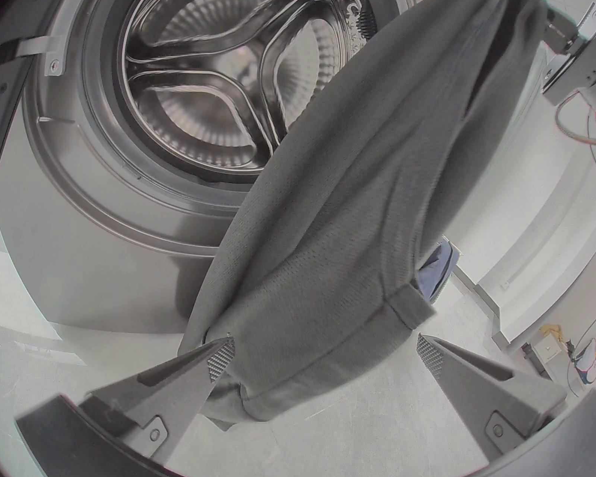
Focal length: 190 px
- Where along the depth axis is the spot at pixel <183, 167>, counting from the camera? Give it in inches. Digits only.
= 8.3
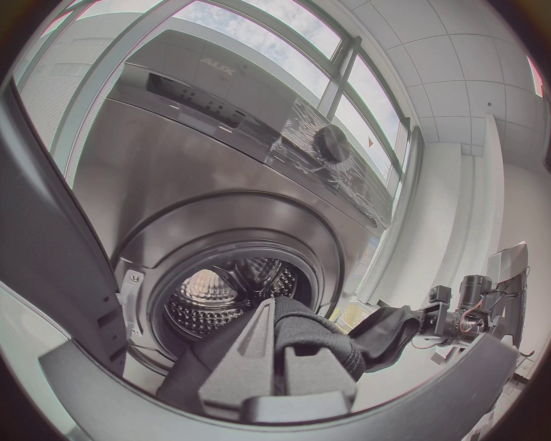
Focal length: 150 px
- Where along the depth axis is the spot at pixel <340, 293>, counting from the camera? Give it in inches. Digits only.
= 13.0
